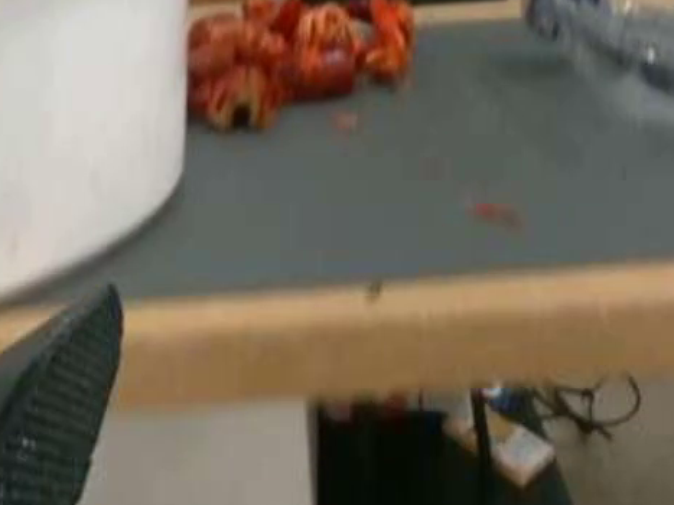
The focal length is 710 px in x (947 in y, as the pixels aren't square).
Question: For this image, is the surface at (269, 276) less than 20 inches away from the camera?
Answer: Yes.

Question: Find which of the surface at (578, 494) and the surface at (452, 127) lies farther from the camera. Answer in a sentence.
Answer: Of the pair the surface at (578, 494) and the surface at (452, 127), the one farther out is the surface at (578, 494).

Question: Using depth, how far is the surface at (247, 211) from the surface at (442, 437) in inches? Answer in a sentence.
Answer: The estimated distance from the surface at (442, 437) to the surface at (247, 211) is 43.0 inches.

